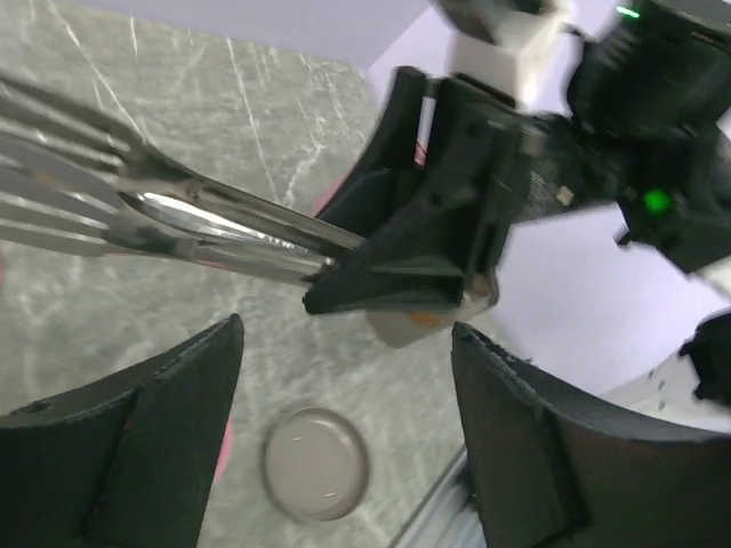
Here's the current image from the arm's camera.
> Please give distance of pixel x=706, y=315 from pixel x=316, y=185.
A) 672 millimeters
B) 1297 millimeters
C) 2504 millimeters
A
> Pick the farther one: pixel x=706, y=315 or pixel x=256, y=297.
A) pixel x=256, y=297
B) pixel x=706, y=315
B
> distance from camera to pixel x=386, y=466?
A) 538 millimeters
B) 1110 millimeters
A
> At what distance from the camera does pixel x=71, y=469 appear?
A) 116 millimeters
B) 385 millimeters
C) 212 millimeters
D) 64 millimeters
D
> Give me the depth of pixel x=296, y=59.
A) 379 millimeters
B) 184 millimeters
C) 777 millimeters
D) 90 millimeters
C
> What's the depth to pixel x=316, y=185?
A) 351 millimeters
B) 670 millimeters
B
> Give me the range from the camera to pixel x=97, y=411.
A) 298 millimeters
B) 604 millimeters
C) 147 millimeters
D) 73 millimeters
D
